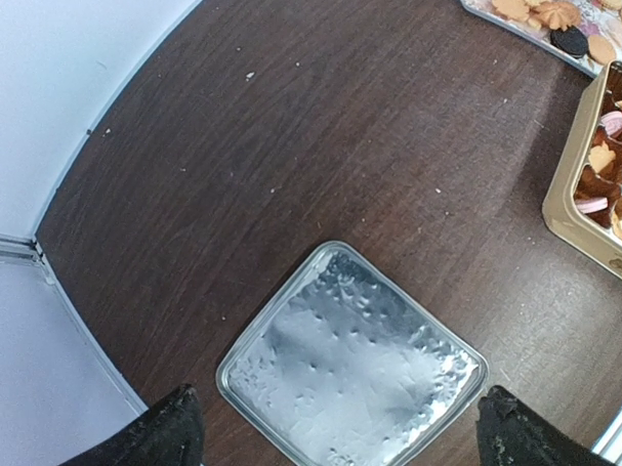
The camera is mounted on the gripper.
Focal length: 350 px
Is the silver tray located at column 344, row 372 to the left or right of the black cookie located at column 570, row 41 in the image?
(A) left
(B) right
=> A
Compared with the silver tray located at column 344, row 372, which side is the round tan cookie located at column 602, row 51 on in the image, left or right?
(A) right
(B) left
=> A
The round tan cookie located at column 602, row 51 stays where it is. Does the silver tray located at column 344, row 372 need to move up or down in the image to get there?
(A) down
(B) up
=> B
